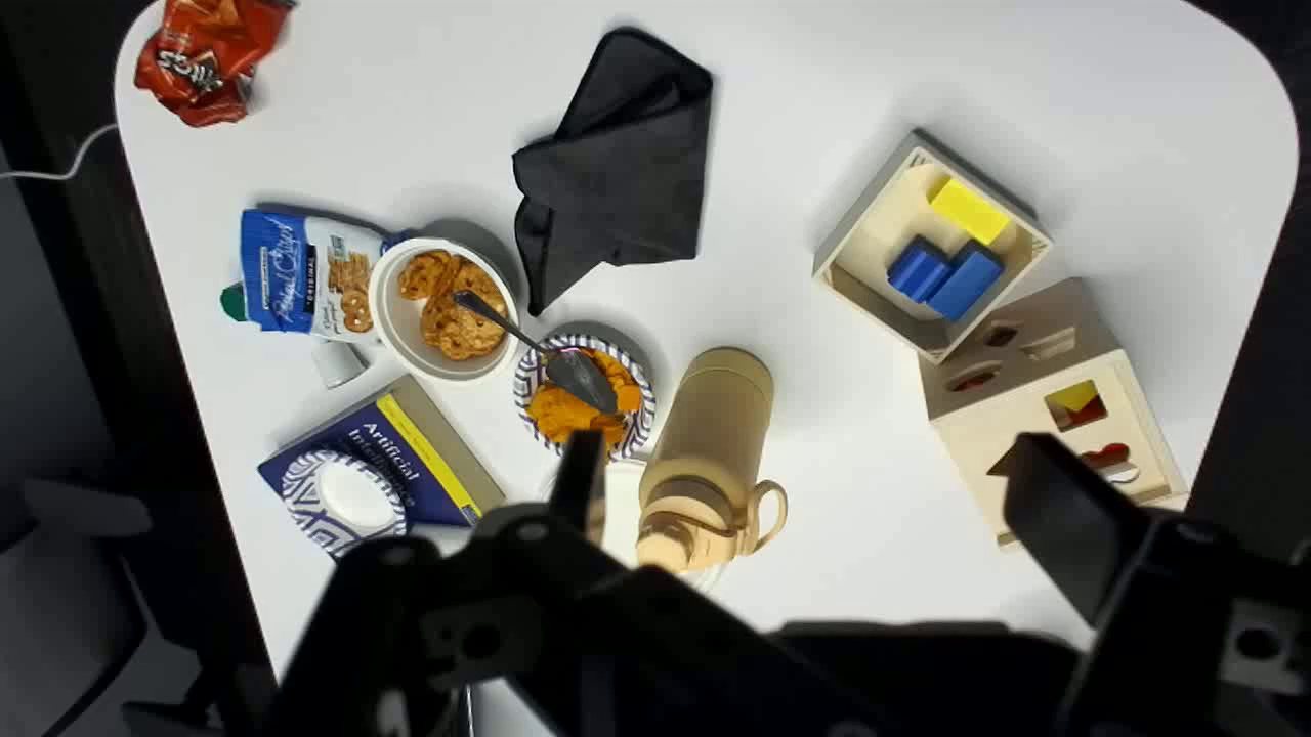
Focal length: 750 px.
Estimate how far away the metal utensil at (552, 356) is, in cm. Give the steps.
Physical size ≈ 18.8 cm
Edges: (454, 293), (616, 397)
Size in the image = √((616 - 454)² + (397 - 293)²) = 193 px
Depth = focal length × physical size / size in the image = 750 × 18.8 / 193 = 73.1 cm
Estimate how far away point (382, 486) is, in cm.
82.2
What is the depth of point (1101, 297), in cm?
64.1
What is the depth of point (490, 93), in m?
0.674
